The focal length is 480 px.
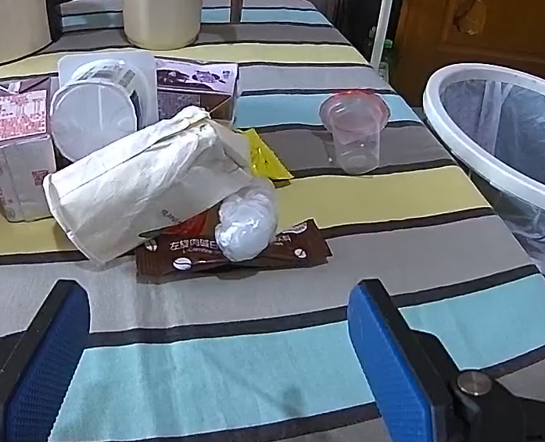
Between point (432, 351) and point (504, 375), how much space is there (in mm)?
144

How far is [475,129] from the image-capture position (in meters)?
0.491

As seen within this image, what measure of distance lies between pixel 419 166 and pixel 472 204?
0.047 meters

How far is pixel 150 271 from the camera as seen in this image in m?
0.217

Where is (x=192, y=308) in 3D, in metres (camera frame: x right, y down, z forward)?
(-0.036, 0.040, 0.215)

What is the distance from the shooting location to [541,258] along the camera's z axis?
0.323 m

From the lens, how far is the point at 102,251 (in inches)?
8.36

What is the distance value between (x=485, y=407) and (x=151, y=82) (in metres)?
0.258

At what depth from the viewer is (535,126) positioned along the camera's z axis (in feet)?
1.600

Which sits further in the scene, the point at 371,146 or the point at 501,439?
the point at 371,146

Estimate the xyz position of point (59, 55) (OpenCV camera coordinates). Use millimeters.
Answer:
(-195, -150, 390)

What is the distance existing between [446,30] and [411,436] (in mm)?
1428

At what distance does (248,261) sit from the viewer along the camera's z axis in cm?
23.5

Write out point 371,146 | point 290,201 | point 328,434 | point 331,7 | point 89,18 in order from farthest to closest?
point 331,7 > point 89,18 > point 371,146 > point 290,201 > point 328,434

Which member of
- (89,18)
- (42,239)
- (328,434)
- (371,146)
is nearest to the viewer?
(328,434)

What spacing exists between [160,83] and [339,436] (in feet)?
0.752

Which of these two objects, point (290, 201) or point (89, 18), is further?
point (89, 18)

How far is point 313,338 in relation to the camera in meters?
0.210

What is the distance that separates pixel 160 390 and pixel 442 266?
159 mm

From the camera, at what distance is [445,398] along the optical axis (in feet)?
0.257

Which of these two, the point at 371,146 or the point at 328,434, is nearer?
the point at 328,434

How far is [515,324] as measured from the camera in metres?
0.226

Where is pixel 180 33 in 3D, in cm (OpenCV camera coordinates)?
(-8.3, -17.2, 41.1)
